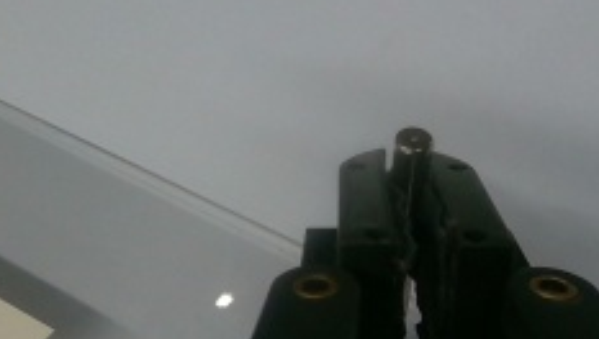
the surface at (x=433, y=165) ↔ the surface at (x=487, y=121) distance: 2.5 inches.
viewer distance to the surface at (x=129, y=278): 6.6 inches.
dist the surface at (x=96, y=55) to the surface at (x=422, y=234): 6.8 inches.
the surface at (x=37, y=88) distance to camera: 8.7 inches.
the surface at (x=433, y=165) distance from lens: 4.1 inches.
